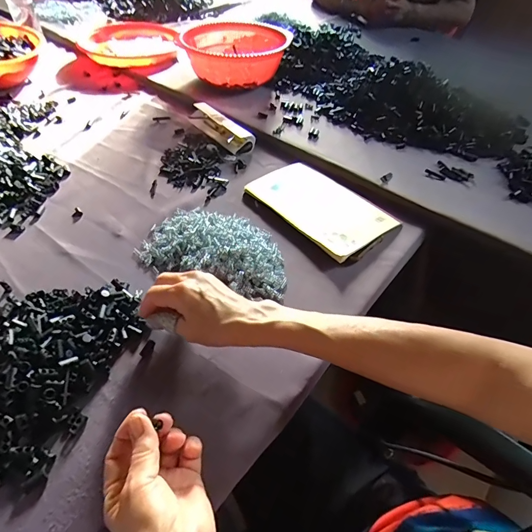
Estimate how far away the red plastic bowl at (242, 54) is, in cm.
81.7
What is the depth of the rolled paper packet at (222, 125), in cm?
68.0
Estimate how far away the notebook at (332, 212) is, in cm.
56.5
